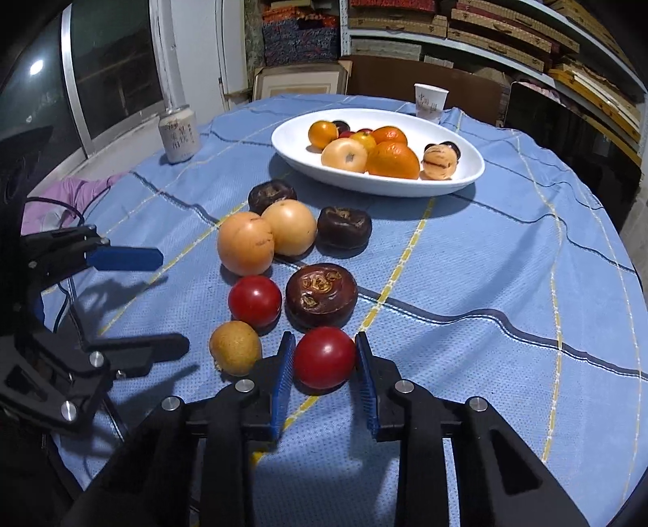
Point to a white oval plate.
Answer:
[466,178]

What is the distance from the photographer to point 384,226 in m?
0.199

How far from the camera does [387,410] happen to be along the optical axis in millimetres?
70

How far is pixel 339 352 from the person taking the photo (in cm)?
10.9

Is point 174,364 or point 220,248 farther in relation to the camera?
point 220,248

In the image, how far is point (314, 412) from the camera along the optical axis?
10.9 cm

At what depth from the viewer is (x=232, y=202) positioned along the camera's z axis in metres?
0.230

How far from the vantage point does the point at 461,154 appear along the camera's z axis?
10.19 inches

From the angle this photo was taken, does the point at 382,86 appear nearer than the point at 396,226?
No

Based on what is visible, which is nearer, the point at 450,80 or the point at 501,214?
the point at 501,214

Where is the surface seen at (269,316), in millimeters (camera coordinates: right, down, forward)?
(-31, 22, 132)

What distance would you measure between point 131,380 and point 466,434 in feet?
0.584

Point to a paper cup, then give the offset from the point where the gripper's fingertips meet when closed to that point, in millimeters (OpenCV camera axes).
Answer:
(430, 99), offset (209, -390, 246)

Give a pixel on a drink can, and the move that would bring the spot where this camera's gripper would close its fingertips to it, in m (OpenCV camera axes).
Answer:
(178, 134), offset (-0.226, -0.254, 0.158)

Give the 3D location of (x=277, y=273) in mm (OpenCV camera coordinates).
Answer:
(-33, -2, 169)

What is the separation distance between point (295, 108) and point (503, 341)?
59.0 cm

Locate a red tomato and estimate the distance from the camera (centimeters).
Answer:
[324, 357], 10.6 centimeters

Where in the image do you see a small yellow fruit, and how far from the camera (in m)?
(235, 347), 0.111 m

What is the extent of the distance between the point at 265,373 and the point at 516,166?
1.573ft

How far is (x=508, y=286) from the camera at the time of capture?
0.149 meters

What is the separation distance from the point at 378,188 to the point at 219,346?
0.163 metres

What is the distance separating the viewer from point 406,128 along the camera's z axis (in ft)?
1.053
